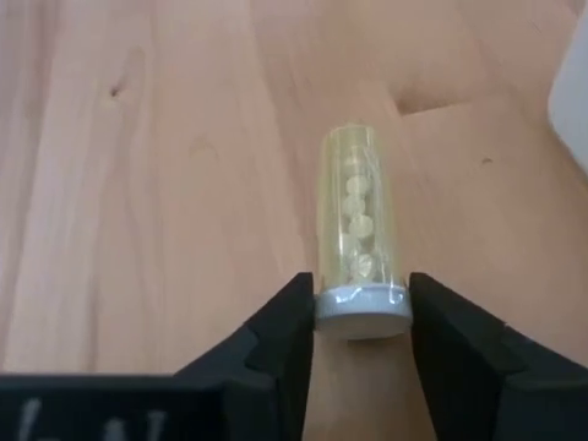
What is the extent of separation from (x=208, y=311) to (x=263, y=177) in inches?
1.97

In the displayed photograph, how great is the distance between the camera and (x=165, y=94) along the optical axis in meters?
0.169

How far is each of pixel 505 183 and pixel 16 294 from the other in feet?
0.535

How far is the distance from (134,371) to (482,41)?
0.590 ft

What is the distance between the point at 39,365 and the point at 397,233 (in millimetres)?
113

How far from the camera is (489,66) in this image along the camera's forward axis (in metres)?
0.156

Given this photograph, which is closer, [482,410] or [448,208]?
[482,410]

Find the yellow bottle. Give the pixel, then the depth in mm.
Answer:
(360, 245), 99 mm

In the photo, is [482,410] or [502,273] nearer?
[482,410]

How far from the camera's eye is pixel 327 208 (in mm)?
111

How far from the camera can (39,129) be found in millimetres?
168

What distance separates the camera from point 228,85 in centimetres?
16.8

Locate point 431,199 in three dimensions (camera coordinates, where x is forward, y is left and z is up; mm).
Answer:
(130, -46, 7)

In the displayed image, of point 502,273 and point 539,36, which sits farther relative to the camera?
point 539,36

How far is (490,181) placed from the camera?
0.428 feet

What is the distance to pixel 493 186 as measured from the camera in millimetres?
130

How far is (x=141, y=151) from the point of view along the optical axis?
15.5cm

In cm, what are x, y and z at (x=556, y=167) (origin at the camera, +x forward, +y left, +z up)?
(13.0, -9.1, 1.8)
